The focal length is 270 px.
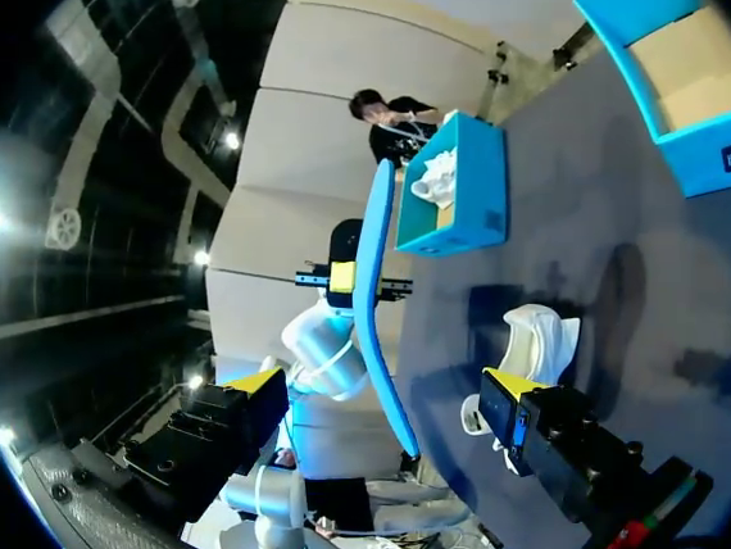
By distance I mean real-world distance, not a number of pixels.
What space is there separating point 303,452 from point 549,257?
2.357 meters

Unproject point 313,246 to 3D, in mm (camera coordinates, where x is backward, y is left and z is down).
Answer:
(-1857, 363, -191)

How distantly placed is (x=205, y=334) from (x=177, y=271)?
4.737 ft

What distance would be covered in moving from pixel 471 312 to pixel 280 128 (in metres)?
1.914

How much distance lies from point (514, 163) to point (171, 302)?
18.858 ft

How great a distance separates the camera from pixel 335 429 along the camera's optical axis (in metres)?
2.055

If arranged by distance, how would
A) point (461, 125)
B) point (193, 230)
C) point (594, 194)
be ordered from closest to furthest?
point (594, 194), point (461, 125), point (193, 230)

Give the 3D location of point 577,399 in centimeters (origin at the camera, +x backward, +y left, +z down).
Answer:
(-6.5, -7.4, 4.5)

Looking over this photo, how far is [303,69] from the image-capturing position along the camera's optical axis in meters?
1.594

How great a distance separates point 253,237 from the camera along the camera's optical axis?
1.772 m

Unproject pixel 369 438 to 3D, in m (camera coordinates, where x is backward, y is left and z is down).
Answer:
(-2.139, -0.018, 1.486)

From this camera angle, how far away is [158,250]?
148.18 inches

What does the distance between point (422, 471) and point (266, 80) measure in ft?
11.883

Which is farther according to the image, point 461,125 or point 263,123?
point 263,123

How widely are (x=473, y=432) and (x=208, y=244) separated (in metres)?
5.613

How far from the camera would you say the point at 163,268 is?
4015mm

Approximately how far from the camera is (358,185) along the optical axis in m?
2.019

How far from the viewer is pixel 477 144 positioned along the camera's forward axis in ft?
1.750

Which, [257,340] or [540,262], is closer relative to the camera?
[540,262]

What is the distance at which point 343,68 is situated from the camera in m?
1.625

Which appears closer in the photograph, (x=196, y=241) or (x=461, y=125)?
(x=461, y=125)

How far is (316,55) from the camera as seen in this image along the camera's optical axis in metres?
1.536

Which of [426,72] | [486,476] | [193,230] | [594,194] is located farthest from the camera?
[193,230]
